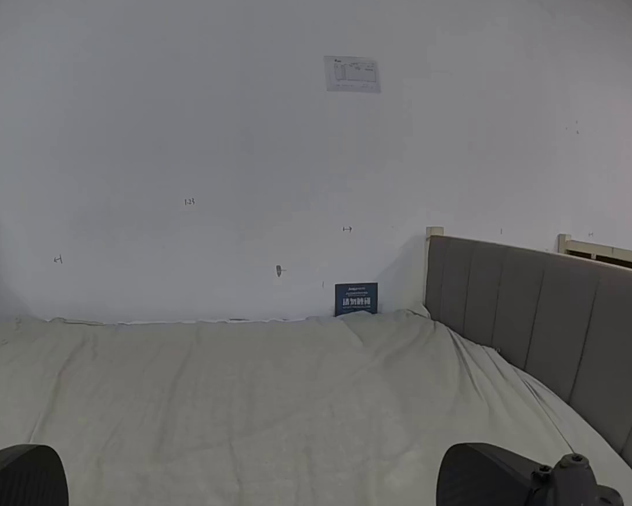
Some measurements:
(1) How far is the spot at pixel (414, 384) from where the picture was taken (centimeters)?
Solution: 67.2
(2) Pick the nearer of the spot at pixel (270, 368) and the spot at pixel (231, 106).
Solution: spot at pixel (270, 368)
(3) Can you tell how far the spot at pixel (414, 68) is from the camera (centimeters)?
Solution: 126.7
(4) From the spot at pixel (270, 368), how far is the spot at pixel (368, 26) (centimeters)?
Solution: 139.0
